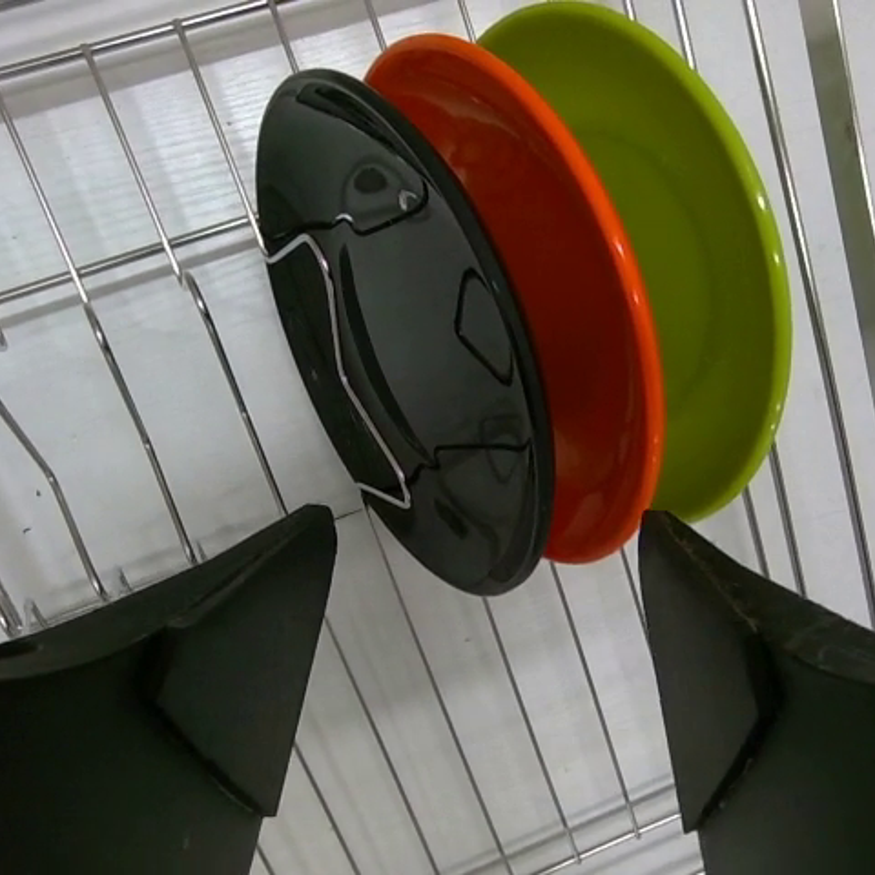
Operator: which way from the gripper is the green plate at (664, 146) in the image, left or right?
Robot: right
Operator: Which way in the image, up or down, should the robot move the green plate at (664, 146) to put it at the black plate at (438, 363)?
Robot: down
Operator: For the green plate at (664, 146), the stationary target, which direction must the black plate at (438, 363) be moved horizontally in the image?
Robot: right
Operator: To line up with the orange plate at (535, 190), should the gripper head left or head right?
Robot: right
